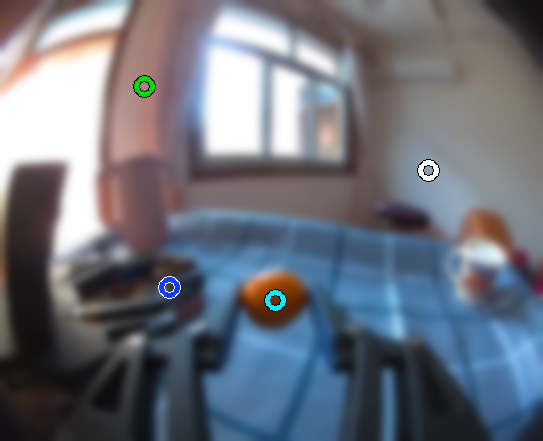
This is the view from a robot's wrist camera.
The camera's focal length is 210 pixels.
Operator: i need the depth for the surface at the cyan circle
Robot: about 10 centimeters
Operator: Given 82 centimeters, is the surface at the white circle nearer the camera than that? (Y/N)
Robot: N
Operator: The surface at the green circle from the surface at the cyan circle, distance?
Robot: about 131 centimeters
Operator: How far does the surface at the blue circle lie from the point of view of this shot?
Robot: about 13 centimeters
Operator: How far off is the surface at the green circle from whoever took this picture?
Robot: about 78 centimeters
